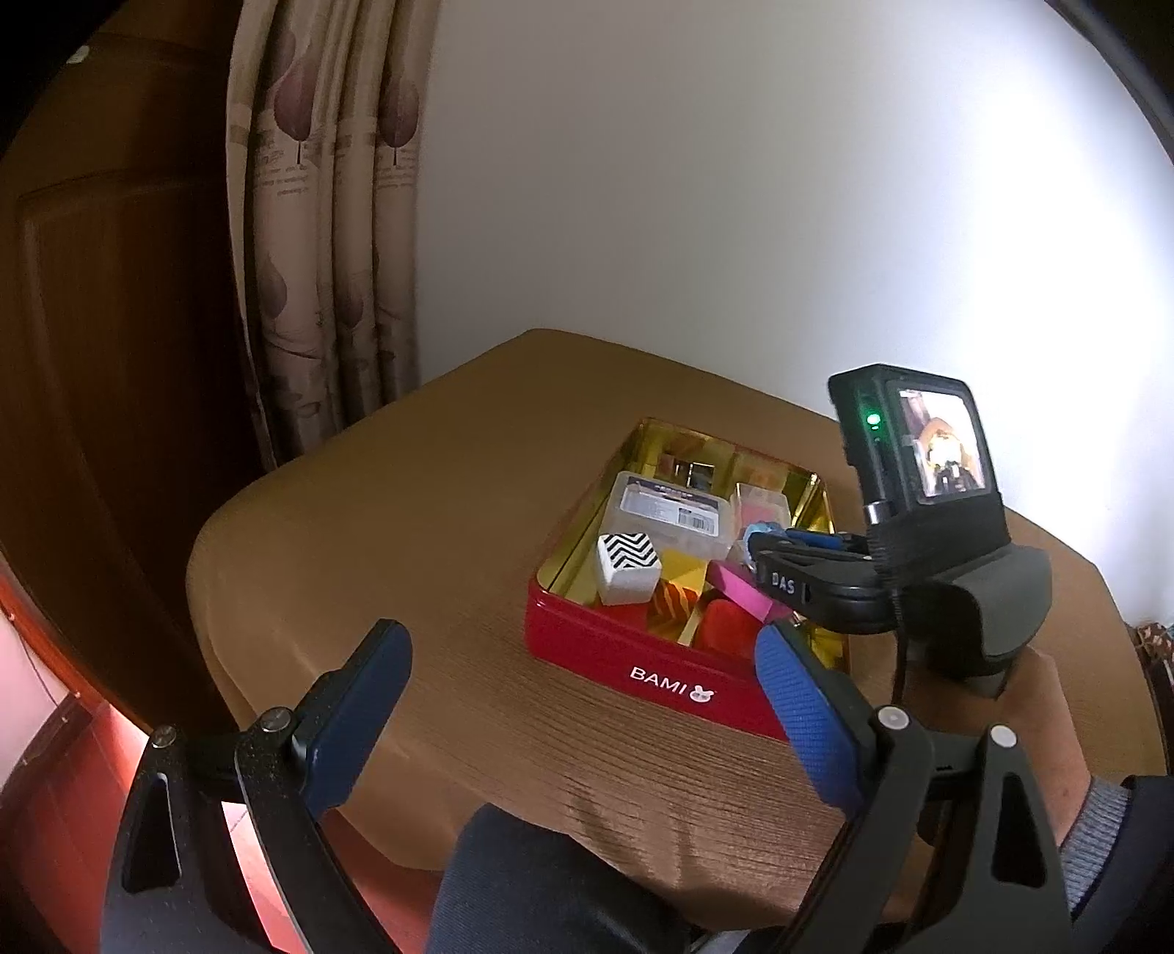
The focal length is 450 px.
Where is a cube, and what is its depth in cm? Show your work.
Location: (625, 561)
Edge pixels: (626, 533), (630, 603)
Span in the image = sqrt((630 - 626)^2 + (603 - 533)^2) = 70 px
Actual span ≈ 4.2 cm
Depth = focal length * actual span / span in the image = 450 * 4.2 / 70 = 27.0 cm
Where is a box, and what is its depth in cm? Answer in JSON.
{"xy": [650, 660], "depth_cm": 21.7}
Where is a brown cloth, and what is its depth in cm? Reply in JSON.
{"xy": [425, 518], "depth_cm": 32.9}
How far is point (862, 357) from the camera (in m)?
0.57
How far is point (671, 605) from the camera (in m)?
0.28
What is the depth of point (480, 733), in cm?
21.0
